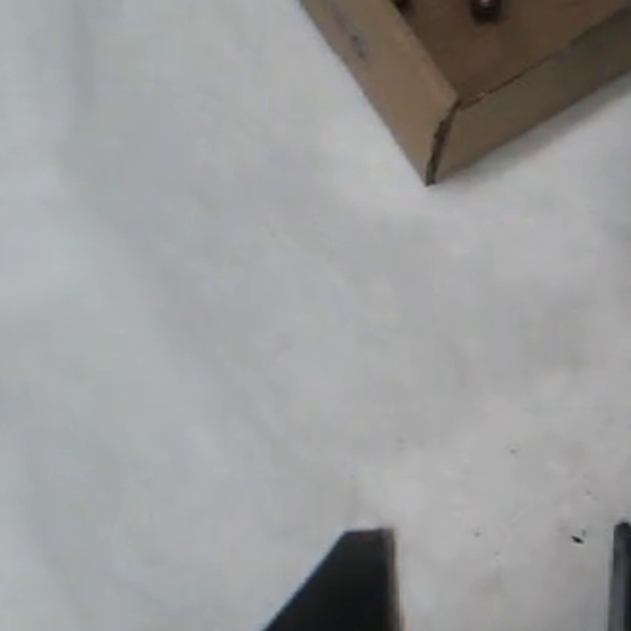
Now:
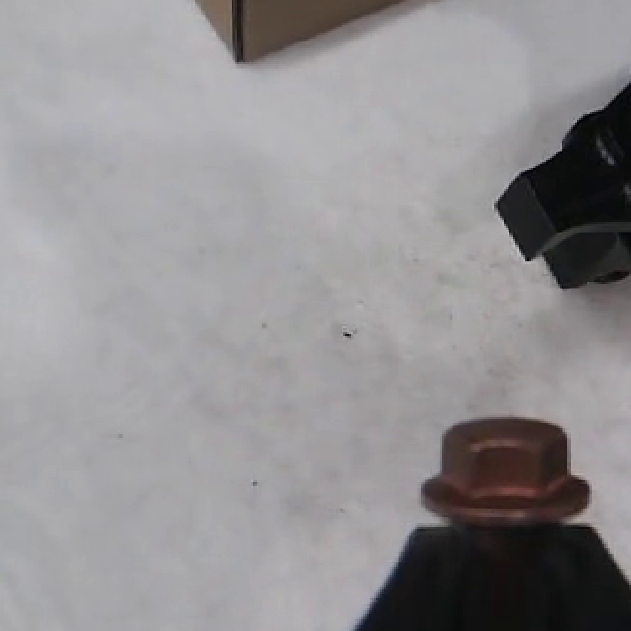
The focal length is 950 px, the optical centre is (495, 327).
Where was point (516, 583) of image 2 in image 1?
moved
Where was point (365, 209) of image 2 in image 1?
[590, 364]
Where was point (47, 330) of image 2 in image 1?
[238, 557]
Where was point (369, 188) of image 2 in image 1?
[592, 335]
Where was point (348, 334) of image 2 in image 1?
[582, 532]
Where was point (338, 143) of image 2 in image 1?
[552, 279]
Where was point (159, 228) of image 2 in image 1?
[354, 411]
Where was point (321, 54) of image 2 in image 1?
[523, 162]
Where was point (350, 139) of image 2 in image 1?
[565, 273]
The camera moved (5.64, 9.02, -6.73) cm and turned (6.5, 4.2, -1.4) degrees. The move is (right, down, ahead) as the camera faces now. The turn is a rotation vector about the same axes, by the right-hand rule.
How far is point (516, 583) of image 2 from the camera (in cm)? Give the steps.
In image 1: it moved, so can't triangulate
Depth: about 10.4 cm
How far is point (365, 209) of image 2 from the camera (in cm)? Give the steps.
In image 1: (590, 364)
Lens distortion: small
With the camera's turn undone = (590, 364) rotated by (-6.5, -4.2, 1.4) degrees = (518, 474)
Shift in y = 474 - 209 = 265 px
Pixels from centre = 474 - 327 = 147 px
Depth = (focal length * move down - pixels from centre * move ahead) / shift = (950 * 9.02 - 147 * (-6.73)) / 265 = (8569 - (-989.31)) / 265 = 9558.31 / 265 = 36.1 cm
